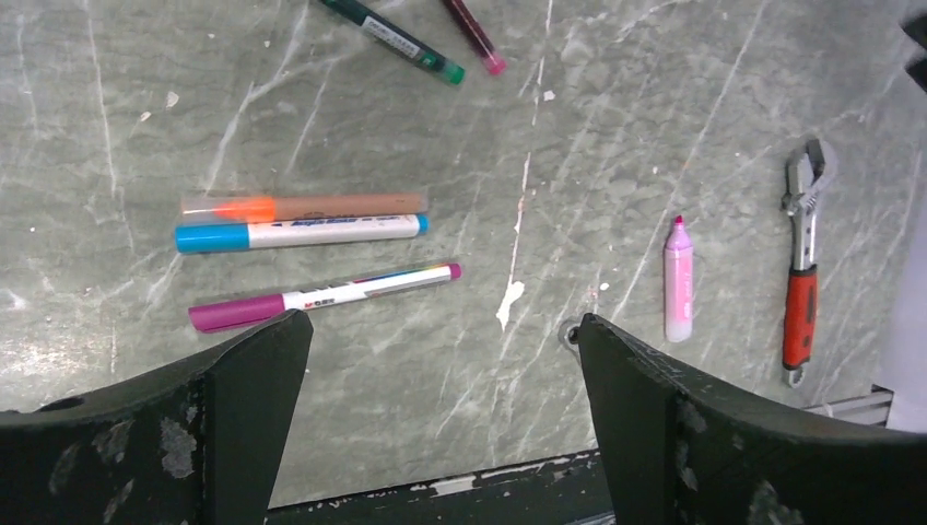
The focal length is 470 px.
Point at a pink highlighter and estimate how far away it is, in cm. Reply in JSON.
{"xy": [679, 281], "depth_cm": 36.9}
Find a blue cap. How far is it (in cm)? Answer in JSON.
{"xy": [210, 237], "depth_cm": 21.3}
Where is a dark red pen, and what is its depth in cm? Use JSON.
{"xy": [472, 33], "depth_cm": 25.7}
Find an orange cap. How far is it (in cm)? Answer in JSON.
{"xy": [246, 206], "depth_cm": 21.9}
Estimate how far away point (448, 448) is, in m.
0.311
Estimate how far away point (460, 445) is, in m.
0.316
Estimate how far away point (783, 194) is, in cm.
43.5
